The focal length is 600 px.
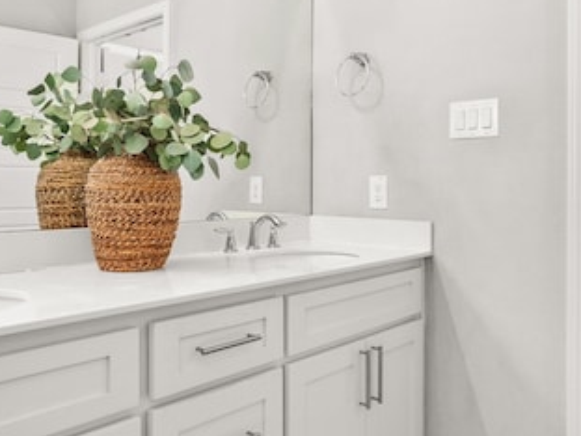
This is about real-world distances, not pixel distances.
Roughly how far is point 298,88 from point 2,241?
3.59ft

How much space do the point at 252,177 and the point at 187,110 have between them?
52 cm

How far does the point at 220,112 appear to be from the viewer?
6.42 feet

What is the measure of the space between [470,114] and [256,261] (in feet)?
2.46

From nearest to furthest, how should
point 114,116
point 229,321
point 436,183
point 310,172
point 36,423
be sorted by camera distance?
point 36,423
point 229,321
point 114,116
point 436,183
point 310,172

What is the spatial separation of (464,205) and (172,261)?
85 cm

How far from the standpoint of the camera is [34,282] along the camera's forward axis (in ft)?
4.41

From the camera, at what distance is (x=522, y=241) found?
5.35ft

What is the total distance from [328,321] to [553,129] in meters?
0.78

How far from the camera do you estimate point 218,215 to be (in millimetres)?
1972

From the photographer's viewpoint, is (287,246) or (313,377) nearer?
(313,377)

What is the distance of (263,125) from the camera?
2.06 metres

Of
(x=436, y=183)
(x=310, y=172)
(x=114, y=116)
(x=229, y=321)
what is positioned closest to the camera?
(x=229, y=321)

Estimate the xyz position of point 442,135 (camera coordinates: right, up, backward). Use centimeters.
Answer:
(46, 25, -179)

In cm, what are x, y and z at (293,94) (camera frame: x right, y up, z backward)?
(1, 44, -212)

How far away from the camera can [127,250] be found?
1.45 m

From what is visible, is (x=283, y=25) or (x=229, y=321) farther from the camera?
(x=283, y=25)

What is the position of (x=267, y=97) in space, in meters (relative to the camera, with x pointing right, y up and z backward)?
(-0.08, 0.42, -2.07)

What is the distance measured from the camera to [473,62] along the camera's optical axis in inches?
66.9

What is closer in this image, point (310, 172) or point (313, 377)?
point (313, 377)

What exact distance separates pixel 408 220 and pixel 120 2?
3.49 feet

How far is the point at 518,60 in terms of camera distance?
1.61m

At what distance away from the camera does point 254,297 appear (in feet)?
4.32
